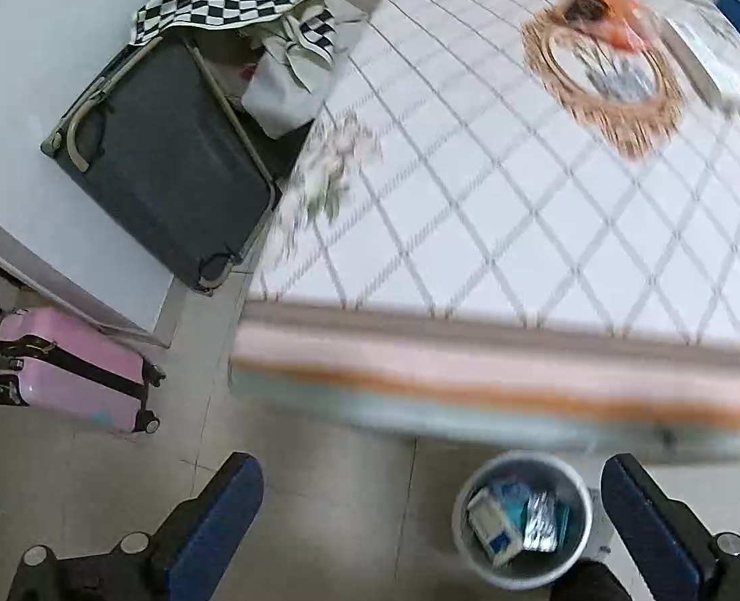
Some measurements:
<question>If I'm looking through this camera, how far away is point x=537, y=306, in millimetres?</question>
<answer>274 millimetres</answer>
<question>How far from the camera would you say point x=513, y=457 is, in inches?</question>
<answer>25.6 inches</answer>
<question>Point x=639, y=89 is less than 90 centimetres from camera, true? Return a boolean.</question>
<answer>true</answer>
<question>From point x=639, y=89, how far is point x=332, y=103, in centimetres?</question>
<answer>35.3 centimetres</answer>
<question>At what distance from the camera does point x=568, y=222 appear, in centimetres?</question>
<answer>29.9 centimetres</answer>
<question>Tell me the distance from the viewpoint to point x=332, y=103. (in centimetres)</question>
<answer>41.3 centimetres</answer>
